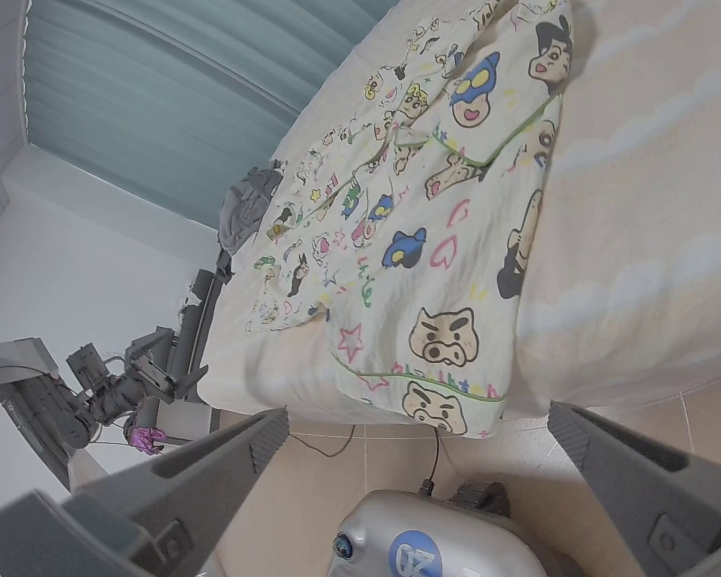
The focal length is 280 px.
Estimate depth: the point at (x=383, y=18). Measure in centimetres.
It's 84.4 centimetres away.
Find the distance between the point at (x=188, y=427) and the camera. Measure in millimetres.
Close to 2277 millimetres.
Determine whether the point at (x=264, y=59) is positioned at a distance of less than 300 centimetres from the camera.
Yes.
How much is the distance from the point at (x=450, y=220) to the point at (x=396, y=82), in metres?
They're about 0.293 metres apart.
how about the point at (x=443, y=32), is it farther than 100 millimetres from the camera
Yes.
